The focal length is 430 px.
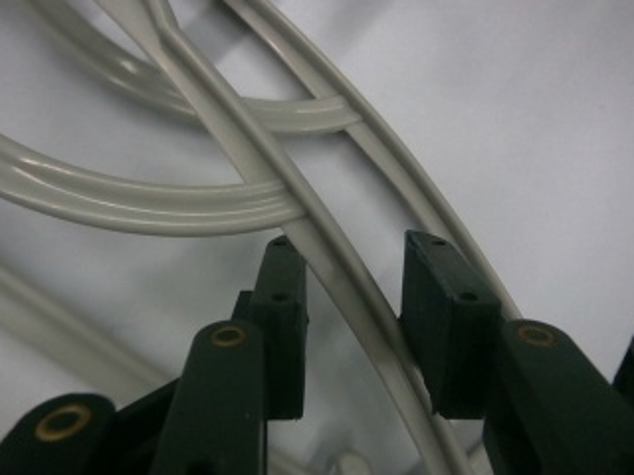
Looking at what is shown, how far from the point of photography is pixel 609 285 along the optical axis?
0.148 metres

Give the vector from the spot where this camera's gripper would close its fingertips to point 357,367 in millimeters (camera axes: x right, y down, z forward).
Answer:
(0, 28, 4)

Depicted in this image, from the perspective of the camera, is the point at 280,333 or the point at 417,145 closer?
the point at 280,333

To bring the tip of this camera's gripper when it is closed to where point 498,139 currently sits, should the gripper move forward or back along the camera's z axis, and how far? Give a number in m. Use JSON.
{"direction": "forward", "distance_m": 0.031}

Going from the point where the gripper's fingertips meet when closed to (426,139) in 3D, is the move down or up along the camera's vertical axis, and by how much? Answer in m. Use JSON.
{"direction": "up", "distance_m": 0.039}

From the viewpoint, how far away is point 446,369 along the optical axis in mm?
74

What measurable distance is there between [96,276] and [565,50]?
0.176 metres

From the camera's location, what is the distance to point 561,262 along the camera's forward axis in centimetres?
14.4

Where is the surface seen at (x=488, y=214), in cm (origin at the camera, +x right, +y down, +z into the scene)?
(5.6, -0.7, 13.9)

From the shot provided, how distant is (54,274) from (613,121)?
192mm

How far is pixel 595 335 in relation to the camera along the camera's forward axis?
14.3 cm

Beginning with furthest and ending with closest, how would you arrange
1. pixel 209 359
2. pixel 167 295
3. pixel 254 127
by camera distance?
pixel 167 295, pixel 254 127, pixel 209 359

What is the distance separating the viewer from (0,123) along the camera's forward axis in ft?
0.343

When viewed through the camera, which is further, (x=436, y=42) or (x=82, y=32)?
(x=436, y=42)

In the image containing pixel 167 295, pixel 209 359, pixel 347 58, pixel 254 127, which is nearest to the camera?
pixel 209 359

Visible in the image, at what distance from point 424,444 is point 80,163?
0.346 feet

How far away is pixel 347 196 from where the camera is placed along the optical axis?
4.90 inches

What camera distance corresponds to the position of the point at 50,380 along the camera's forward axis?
8.3cm

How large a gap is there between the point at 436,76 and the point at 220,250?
95mm

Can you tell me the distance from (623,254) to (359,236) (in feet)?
0.347

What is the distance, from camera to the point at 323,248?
88 mm

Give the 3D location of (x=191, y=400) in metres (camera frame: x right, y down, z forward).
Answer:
(-0.016, 0.021, 0.055)

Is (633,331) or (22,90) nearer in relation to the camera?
(22,90)

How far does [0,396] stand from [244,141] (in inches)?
3.13

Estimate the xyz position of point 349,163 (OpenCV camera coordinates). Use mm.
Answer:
(9, -21, 121)

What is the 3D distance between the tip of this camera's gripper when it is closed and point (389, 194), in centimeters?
2.2

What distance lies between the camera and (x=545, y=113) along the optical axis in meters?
0.152
